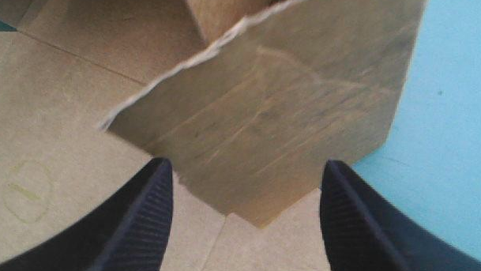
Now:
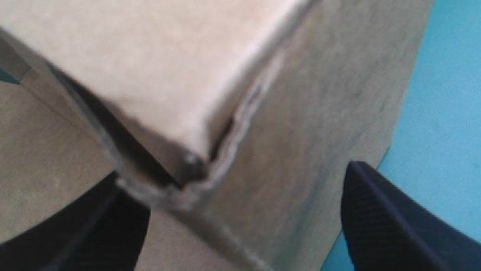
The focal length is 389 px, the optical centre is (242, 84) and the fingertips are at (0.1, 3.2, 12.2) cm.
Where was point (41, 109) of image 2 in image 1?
[41, 46]
